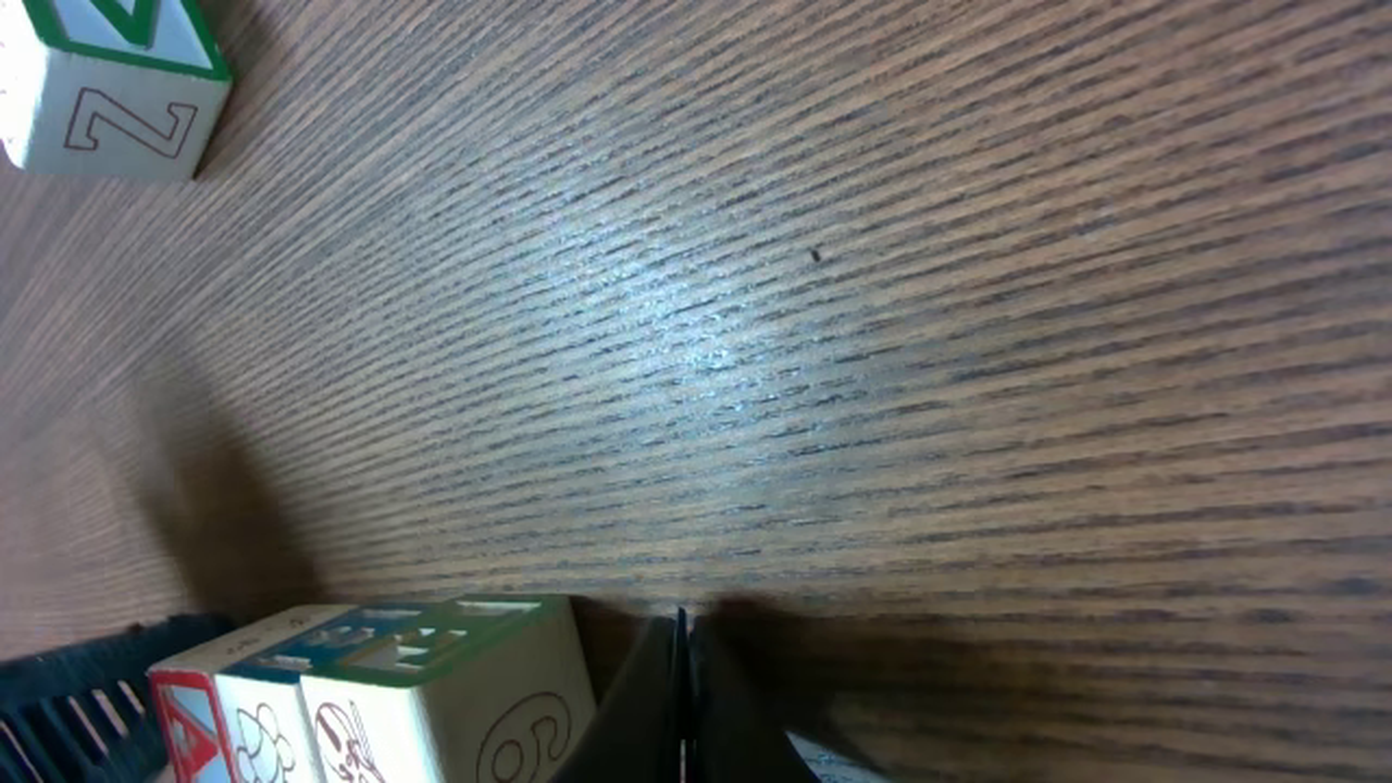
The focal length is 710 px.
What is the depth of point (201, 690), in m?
0.12
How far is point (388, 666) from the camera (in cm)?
9.6
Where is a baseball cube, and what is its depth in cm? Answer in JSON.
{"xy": [457, 703], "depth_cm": 8.9}
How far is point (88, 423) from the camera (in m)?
0.22
